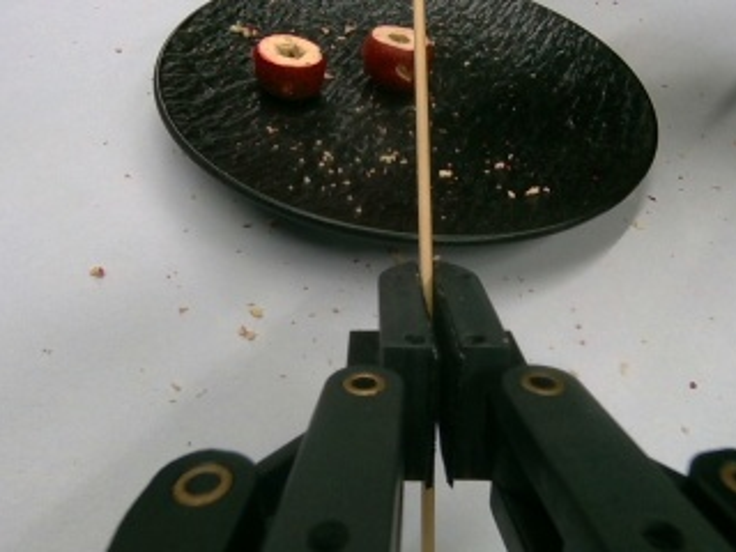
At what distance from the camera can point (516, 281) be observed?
0.562 ft

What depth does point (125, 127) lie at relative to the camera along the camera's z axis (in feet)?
0.685

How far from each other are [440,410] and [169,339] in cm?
9.5

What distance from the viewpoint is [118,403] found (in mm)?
134

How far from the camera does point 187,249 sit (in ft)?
0.557

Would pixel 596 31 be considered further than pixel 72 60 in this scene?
Yes

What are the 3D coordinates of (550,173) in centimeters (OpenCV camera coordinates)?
(6.9, -3.9, 18.7)

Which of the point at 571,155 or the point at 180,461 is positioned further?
the point at 571,155

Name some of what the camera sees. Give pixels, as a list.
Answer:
- thin wooden stick (419, 148)

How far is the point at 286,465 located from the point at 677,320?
152 millimetres

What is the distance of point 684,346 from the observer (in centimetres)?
15.9

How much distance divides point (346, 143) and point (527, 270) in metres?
0.084

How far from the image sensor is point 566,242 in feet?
0.609

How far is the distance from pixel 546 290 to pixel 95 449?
0.468 ft

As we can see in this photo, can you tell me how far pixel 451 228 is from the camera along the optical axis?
0.155 m

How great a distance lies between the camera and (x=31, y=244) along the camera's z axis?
166 mm

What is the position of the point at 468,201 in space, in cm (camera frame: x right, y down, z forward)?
(3.5, -2.6, 17.3)

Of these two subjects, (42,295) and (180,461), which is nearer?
(180,461)
